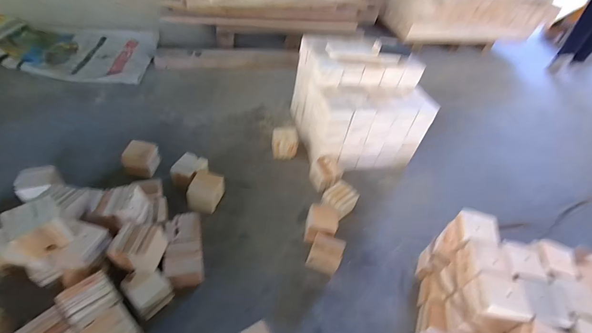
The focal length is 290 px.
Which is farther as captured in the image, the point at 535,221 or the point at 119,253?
the point at 535,221

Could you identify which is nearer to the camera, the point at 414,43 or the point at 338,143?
the point at 338,143

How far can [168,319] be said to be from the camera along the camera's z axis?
2.572ft

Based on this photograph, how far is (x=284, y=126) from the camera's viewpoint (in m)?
1.502

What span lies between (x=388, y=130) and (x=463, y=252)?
53.8 cm

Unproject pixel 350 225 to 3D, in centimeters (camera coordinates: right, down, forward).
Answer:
(19.5, 21.2, 105.5)

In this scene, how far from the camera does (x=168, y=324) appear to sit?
776 millimetres

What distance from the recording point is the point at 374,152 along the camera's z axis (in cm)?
125.3

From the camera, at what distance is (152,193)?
97.9cm

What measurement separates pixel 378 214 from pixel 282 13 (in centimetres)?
146.2

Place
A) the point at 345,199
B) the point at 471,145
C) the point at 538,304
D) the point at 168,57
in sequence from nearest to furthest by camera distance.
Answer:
1. the point at 538,304
2. the point at 345,199
3. the point at 471,145
4. the point at 168,57

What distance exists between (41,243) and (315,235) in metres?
0.710

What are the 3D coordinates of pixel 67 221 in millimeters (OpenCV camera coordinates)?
(-565, 135, 723)

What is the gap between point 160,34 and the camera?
7.154 ft

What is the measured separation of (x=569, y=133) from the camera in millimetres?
1761

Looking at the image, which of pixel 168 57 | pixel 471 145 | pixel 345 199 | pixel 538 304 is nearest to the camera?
pixel 538 304

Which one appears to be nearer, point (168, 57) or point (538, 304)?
point (538, 304)

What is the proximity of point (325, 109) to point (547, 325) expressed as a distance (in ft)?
2.793

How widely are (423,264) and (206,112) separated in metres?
1.129

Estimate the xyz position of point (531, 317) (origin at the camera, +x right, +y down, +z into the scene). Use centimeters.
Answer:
(52.0, 33.3, 64.8)

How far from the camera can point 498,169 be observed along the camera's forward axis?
4.730 ft

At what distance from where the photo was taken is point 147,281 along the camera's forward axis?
771mm

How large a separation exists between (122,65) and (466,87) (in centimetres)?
232.0
